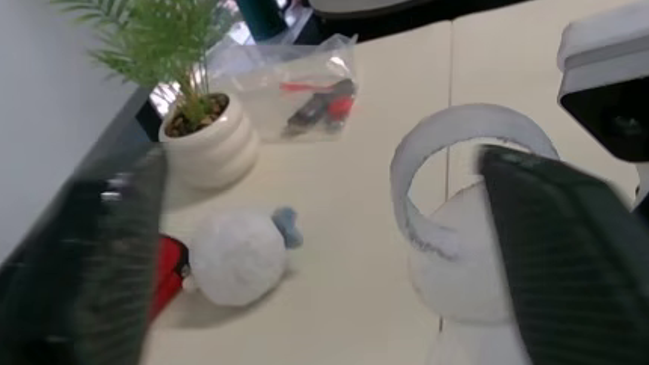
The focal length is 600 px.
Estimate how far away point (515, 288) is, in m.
0.093
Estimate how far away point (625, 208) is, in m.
0.073
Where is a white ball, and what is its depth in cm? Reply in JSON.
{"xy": [239, 254], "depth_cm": 46.3}
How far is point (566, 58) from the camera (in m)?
0.175
